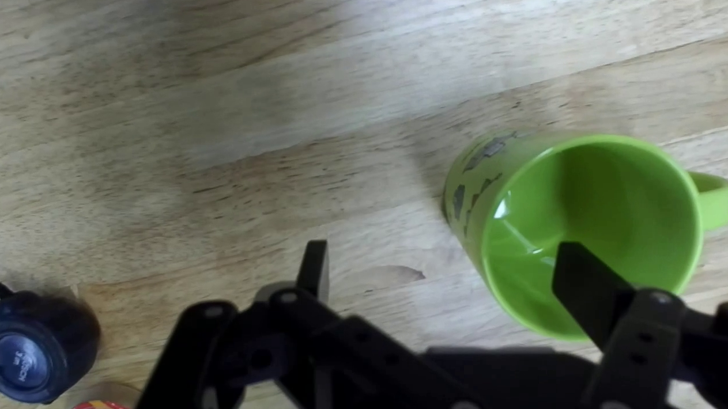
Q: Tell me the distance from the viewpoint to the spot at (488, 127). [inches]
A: approximately 9.8 in
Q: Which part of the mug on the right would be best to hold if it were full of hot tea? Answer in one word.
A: Handle
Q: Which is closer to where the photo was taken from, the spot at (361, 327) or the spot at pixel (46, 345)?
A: the spot at (361, 327)
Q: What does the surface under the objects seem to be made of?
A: It seems to be made of light-coloured wood, or something with a wood-grain finish.
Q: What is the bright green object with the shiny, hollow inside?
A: It is a mug.
